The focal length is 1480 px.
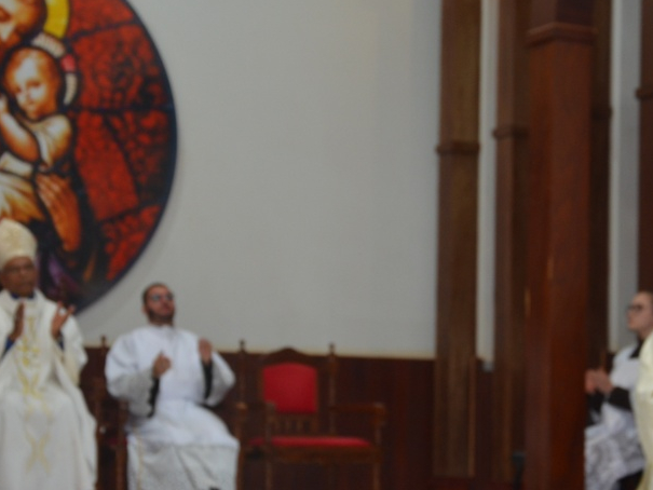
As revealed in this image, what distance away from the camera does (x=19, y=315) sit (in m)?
7.83

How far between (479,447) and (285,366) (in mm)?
1576

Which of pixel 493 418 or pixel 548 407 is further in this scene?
pixel 493 418

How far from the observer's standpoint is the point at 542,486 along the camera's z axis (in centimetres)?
712

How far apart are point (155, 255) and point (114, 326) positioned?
0.54 m

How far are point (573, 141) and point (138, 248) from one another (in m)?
3.17

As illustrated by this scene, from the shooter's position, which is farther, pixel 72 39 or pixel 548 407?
pixel 72 39

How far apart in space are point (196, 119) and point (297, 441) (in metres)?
2.30

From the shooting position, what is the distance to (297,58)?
993cm

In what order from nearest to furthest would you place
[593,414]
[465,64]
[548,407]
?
[548,407], [593,414], [465,64]

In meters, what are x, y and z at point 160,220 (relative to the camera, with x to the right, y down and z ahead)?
(-1.05, -0.15, 9.42)

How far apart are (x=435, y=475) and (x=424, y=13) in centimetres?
318

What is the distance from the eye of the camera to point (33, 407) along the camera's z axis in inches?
302

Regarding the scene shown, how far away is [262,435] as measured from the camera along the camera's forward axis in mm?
9465

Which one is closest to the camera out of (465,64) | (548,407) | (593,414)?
(548,407)

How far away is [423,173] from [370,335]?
46.7 inches

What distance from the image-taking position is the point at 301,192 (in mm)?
9883

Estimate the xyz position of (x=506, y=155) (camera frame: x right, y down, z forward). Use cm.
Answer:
(116, -57, 948)

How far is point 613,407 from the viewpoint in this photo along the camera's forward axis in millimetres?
8060

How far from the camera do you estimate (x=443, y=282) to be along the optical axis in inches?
394

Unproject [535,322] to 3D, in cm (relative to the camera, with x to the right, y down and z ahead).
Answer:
(103, 38, 728)

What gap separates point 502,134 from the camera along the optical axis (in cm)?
952

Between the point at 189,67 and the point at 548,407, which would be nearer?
the point at 548,407
